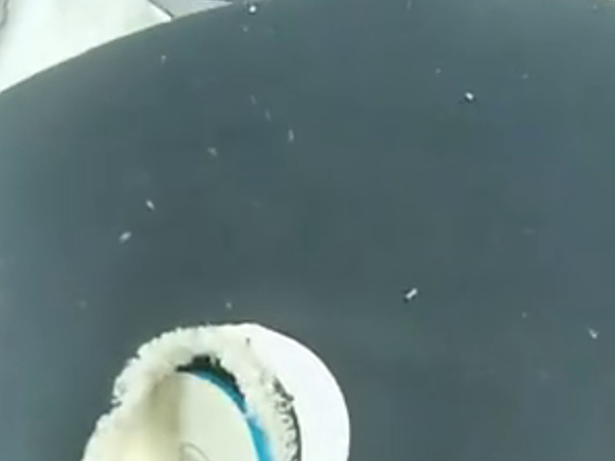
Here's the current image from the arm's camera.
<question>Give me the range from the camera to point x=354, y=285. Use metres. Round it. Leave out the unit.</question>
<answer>0.15</answer>
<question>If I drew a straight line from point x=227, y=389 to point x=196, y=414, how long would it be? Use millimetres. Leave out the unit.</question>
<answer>12</answer>
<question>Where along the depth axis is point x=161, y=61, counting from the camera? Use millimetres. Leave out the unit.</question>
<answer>190</answer>
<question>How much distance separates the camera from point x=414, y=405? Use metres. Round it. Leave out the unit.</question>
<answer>0.14</answer>
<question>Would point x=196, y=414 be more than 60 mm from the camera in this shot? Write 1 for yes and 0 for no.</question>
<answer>1</answer>
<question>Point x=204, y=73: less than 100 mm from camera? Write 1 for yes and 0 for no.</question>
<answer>0</answer>
